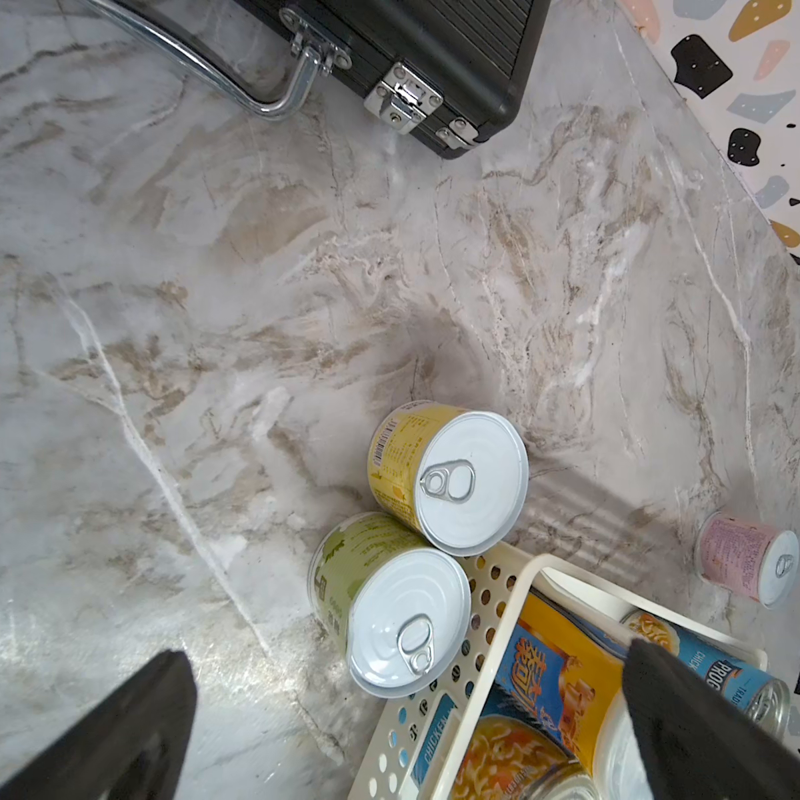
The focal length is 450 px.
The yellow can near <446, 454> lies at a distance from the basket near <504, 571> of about 3.1 inches.
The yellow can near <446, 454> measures 3.7 inches across.
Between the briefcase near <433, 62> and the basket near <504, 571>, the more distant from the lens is the basket.
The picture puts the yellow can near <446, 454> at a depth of 9.2 inches.
